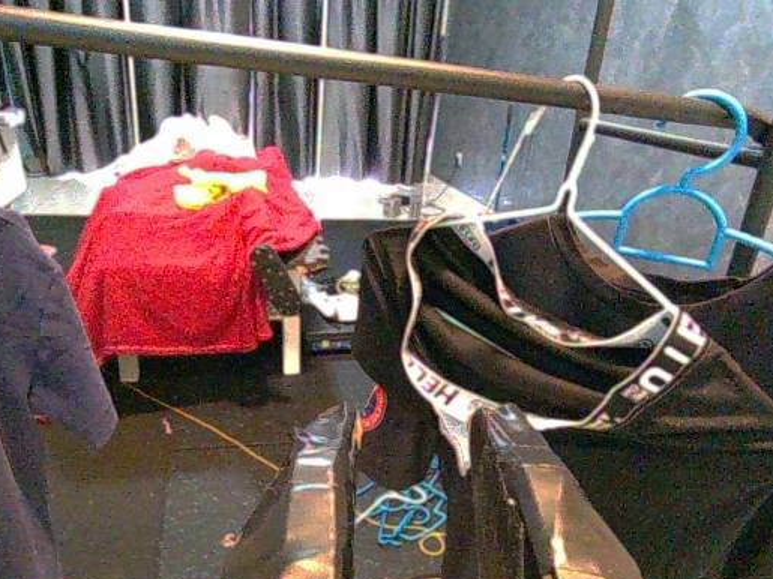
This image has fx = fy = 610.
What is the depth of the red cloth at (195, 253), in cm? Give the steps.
True span ≈ 49.9 cm
Endpoints: (74, 262), (300, 246)
Span in pixels = √((300 − 74)² + (262 − 246)²) = 227 px
Distance = focal length × true span / span in pixels = 610 × 49.9 / 227 = 134.1 cm
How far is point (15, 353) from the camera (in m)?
0.469
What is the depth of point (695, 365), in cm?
36.9
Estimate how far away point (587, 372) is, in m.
0.421
